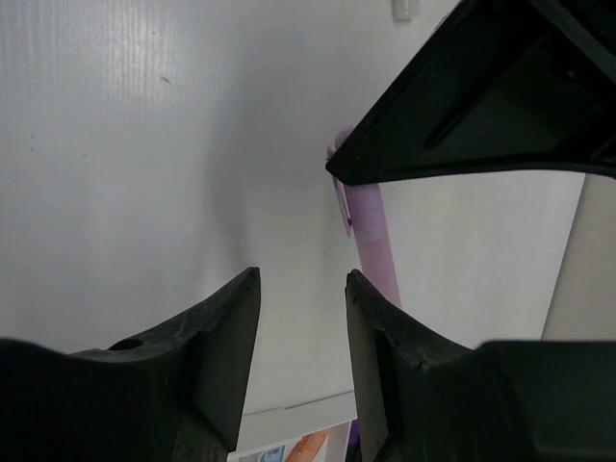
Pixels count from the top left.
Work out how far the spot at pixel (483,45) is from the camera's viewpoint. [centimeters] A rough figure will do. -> 11 centimeters
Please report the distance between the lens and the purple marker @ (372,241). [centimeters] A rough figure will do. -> 16 centimeters
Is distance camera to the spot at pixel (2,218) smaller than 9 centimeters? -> no
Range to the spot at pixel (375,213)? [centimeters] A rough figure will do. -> 15 centimeters
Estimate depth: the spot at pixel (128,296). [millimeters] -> 278 millimeters
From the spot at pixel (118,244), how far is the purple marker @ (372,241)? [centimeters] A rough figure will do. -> 20 centimeters
